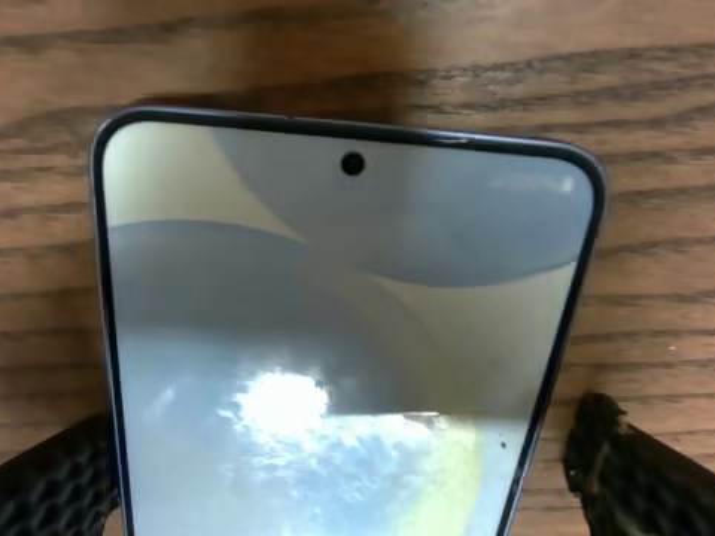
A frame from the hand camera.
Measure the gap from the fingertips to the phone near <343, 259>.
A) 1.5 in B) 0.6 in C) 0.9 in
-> A
